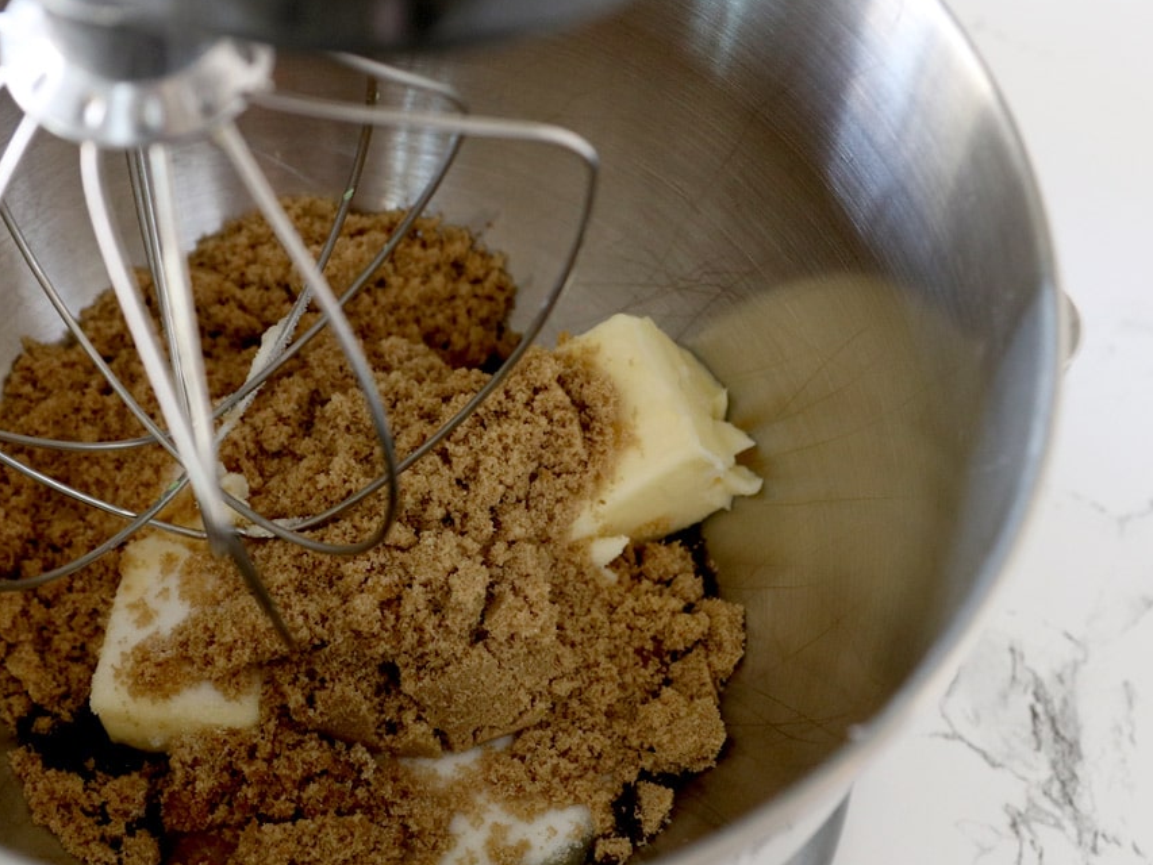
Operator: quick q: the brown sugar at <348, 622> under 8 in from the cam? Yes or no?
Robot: no
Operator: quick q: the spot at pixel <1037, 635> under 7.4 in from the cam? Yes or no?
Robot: no
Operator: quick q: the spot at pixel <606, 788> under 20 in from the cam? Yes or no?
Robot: yes
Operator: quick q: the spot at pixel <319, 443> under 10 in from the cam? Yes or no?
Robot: no
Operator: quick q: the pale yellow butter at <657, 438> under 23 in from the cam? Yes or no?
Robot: yes
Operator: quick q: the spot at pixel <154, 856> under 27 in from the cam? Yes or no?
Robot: yes
